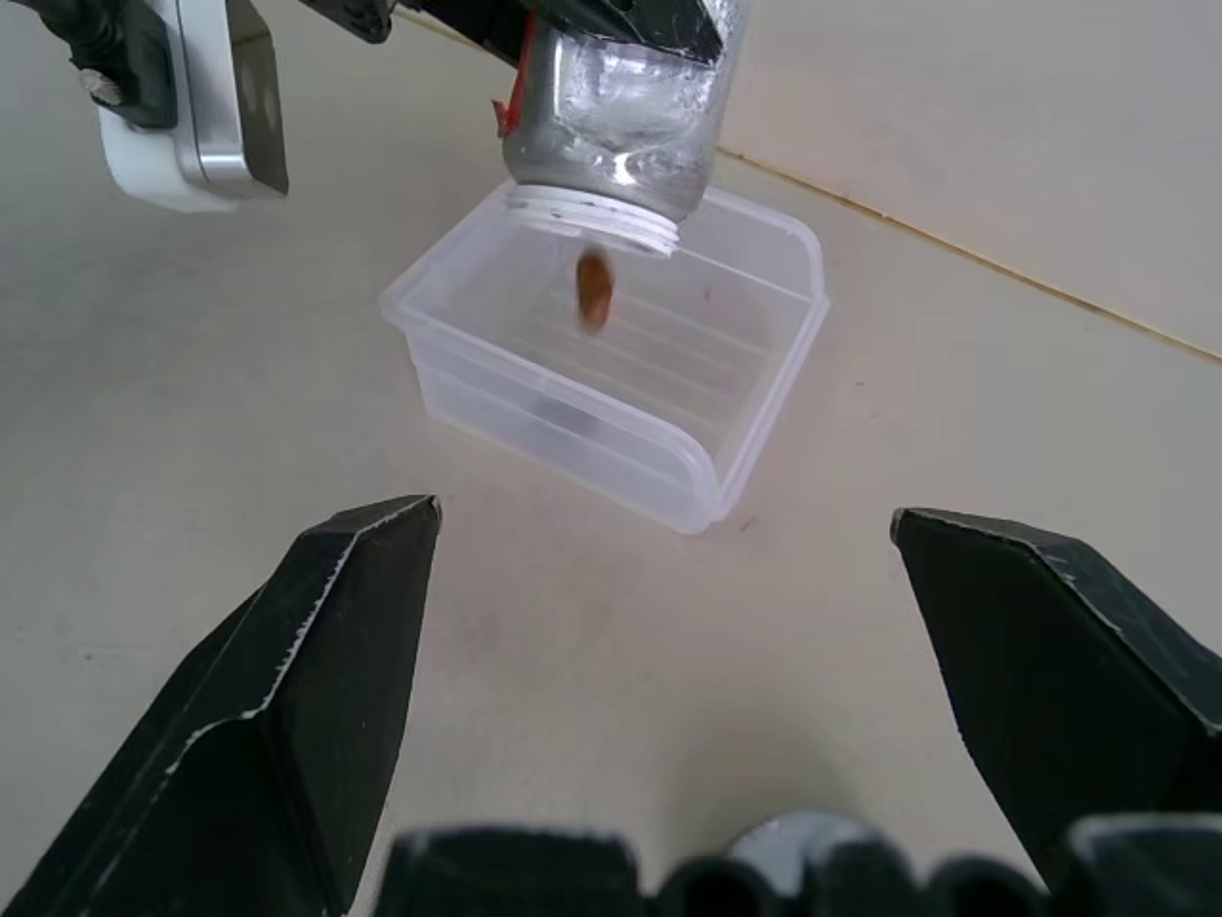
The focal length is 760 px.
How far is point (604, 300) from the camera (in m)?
0.259
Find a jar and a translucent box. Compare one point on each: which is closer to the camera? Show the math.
Jar: at (608, 148), depth ≈ 17.3 cm
Translucent box: at (690, 383), depth ≈ 25.4 cm
Comparison: 17.3 < 25.4
Closer to the camera: jar
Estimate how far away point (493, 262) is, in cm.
23.9
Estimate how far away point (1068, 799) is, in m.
0.069
